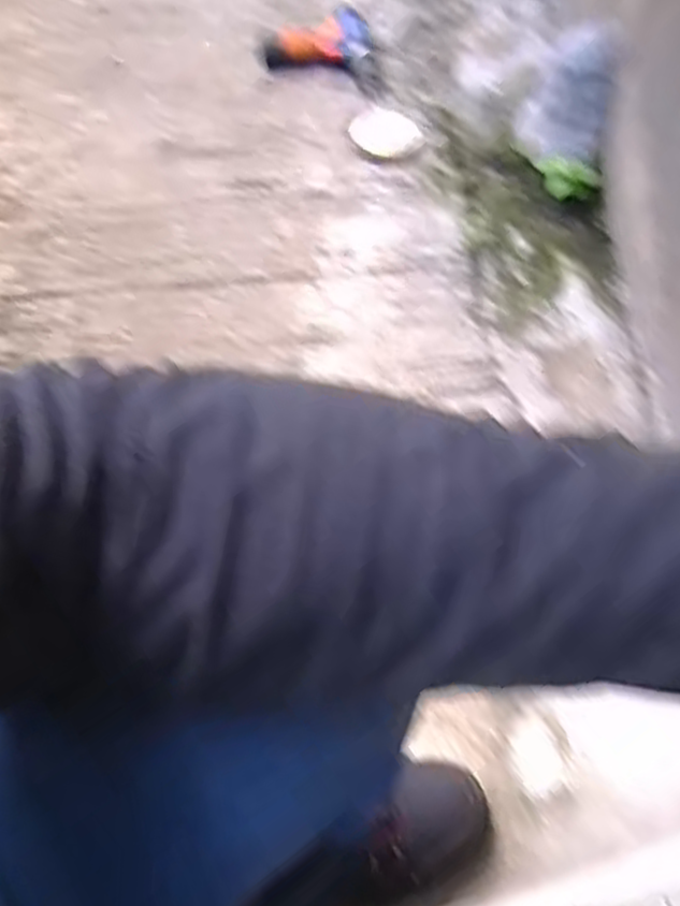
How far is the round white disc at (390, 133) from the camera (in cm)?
146.6
